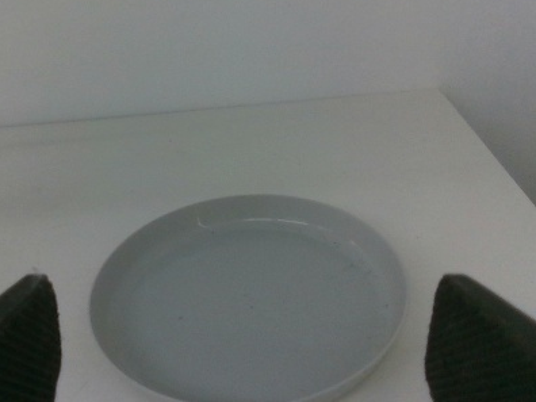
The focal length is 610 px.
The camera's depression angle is 32 degrees.
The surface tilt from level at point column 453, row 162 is 0 degrees.
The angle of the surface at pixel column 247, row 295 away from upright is 88 degrees.
